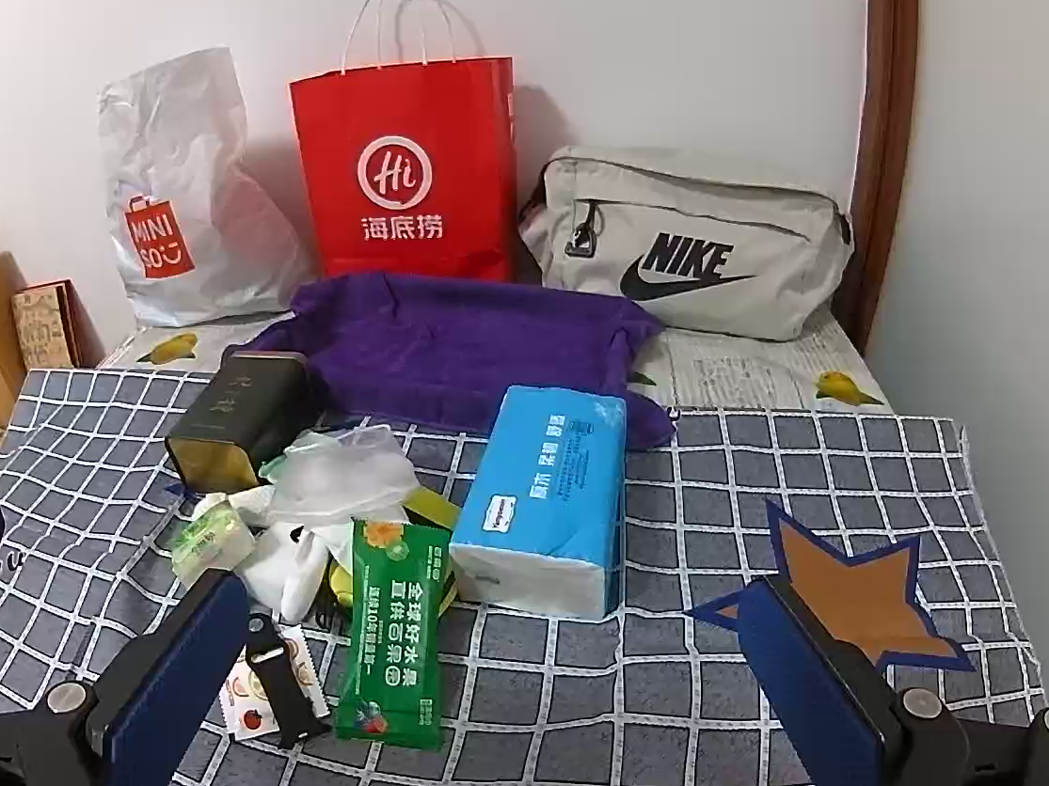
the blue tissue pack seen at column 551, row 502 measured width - 9.1 cm
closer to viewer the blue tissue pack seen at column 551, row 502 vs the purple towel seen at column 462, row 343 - the blue tissue pack
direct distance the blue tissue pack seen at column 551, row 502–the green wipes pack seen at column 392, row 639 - 11.9 cm
